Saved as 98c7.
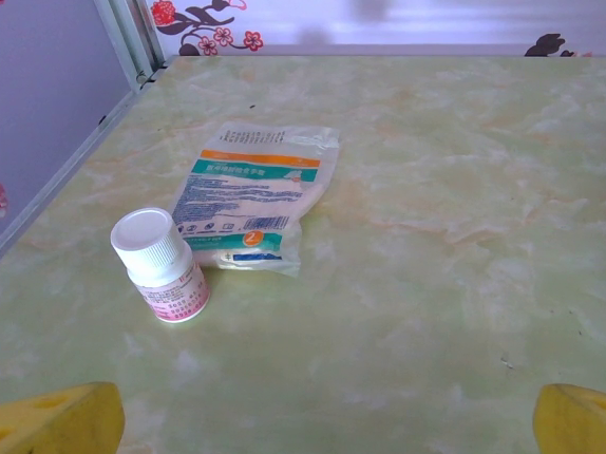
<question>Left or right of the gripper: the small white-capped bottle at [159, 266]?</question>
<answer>left</answer>
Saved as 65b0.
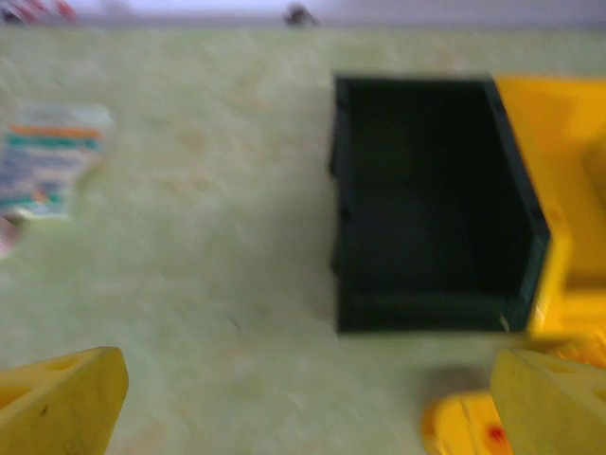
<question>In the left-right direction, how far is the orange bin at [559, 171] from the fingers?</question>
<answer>right: 0.222 m</answer>
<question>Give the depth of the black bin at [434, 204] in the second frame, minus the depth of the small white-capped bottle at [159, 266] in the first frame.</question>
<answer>0.140 m</answer>
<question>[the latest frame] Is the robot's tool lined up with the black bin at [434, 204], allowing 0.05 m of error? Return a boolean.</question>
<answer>false</answer>
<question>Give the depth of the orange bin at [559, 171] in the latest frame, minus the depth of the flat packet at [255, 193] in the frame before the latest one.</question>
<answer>0.083 m</answer>
